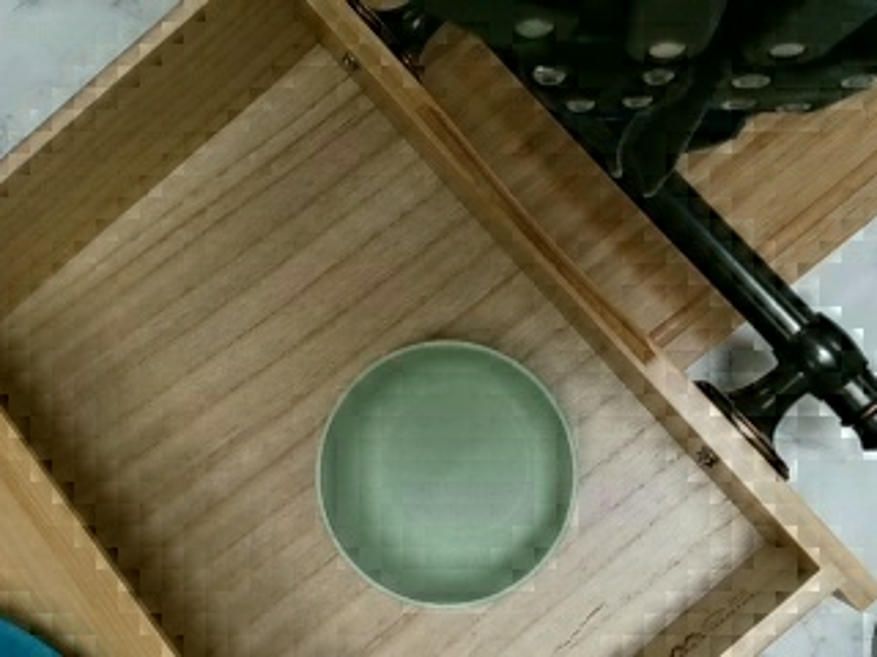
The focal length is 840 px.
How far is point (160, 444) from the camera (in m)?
0.427
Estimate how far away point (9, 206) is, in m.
0.380
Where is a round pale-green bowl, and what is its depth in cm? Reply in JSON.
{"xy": [448, 474], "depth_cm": 40.7}
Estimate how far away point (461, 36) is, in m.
0.452
